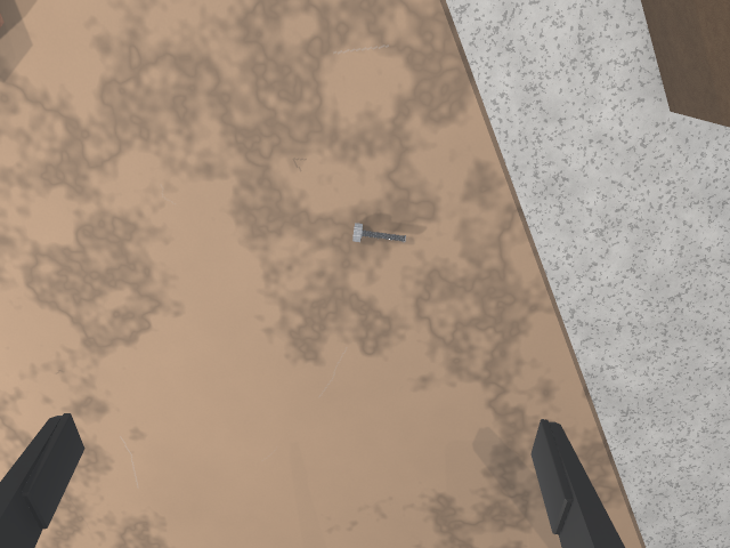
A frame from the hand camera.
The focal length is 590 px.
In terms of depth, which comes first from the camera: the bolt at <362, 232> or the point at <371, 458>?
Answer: bolt at <362, 232>
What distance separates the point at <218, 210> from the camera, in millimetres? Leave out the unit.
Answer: 233
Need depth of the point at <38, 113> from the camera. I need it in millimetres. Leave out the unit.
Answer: 224
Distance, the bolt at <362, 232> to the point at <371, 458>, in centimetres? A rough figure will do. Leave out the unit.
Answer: 11
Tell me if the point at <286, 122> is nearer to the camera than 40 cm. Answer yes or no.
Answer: Yes.
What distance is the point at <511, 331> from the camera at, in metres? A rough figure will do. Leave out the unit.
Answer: 0.24
